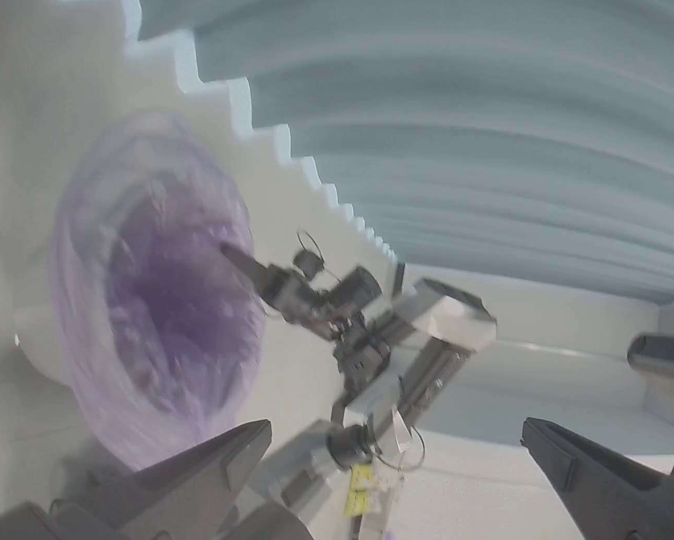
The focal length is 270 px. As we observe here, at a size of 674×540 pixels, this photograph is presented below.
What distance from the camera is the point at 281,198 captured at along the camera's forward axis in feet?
2.987

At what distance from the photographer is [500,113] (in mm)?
428

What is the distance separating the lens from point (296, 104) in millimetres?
602

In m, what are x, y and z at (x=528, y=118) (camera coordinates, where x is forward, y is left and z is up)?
(0.405, -0.356, 0.310)

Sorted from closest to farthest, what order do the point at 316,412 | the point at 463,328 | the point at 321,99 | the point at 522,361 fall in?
1. the point at 463,328
2. the point at 321,99
3. the point at 316,412
4. the point at 522,361

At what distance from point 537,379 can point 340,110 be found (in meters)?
2.697

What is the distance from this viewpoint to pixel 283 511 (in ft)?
0.878

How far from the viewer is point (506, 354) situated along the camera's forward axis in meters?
2.100

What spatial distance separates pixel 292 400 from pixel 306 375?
14.1 centimetres

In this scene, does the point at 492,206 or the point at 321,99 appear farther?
the point at 492,206

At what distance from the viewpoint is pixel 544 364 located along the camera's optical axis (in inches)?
76.12

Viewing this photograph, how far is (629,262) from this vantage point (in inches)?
34.10

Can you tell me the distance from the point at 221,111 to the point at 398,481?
2828mm

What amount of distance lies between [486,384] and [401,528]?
1.752m

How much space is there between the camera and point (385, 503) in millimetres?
2044

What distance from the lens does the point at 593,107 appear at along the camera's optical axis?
1.051 ft

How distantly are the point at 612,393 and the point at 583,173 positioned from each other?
8.880ft

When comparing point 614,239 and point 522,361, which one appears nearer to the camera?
point 614,239

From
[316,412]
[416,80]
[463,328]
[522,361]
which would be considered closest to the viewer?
[463,328]

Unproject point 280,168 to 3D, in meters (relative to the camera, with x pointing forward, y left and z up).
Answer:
(0.873, 0.192, 0.331)

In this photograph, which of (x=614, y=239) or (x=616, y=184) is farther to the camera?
(x=614, y=239)

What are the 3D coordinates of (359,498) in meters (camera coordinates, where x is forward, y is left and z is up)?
(2.061, -0.122, -2.175)

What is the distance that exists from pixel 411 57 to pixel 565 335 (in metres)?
2.617
